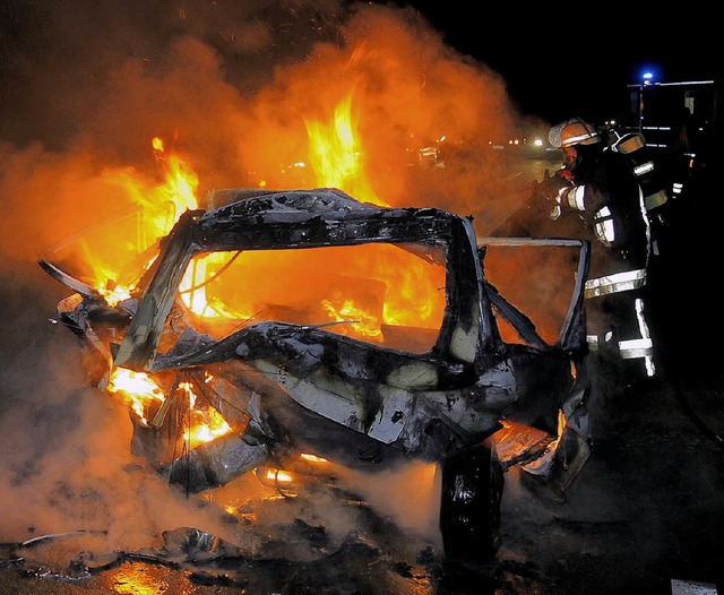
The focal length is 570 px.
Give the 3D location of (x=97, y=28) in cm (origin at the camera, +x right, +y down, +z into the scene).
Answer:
(-464, -472, 994)

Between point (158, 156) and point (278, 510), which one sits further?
point (158, 156)

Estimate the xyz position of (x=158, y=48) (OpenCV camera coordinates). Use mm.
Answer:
(-3675, -4514, 10234)

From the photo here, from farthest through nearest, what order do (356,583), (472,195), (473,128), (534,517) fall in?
(472,195), (473,128), (534,517), (356,583)

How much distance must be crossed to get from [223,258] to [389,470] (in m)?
2.59

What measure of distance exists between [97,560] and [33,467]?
1.35m

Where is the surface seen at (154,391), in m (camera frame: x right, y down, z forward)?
(-1.36, 0.62, 3.72)

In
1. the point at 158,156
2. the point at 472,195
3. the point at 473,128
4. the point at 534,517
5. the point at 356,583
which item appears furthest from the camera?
the point at 472,195

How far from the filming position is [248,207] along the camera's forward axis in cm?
355

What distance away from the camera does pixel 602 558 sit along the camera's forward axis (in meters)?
3.48

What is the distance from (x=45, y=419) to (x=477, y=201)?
36.0 feet

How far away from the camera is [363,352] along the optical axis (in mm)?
3080

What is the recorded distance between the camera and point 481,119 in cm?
1104

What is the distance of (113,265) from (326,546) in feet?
17.5

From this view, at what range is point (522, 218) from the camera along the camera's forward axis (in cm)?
699

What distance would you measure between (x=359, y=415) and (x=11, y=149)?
8456mm

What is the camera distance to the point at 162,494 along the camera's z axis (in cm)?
397

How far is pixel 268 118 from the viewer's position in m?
10.9

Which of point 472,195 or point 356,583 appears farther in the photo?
point 472,195

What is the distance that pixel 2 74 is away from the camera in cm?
941

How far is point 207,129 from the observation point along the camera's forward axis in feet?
36.7

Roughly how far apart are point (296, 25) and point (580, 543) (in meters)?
10.5

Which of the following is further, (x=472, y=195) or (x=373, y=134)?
(x=472, y=195)
